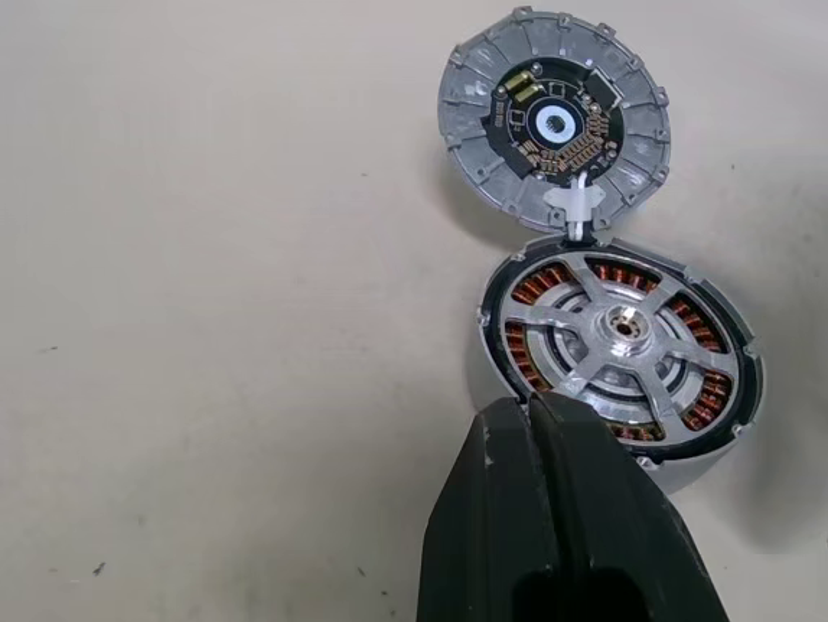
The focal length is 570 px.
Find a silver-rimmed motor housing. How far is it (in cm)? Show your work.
Position in the image: (498, 311)
Endpoints: (493, 278), (756, 410)
Size in pixels = sqrt((756 - 493)**2 + (410 - 278)**2) = 294 px
Real size ~ 8.2 cm
Depth = focal length * real size / size in pixels = 570 * 8.2 / 294 = 15.9 cm
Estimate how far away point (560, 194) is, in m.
0.190
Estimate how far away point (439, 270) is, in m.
0.203
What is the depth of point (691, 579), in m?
0.062
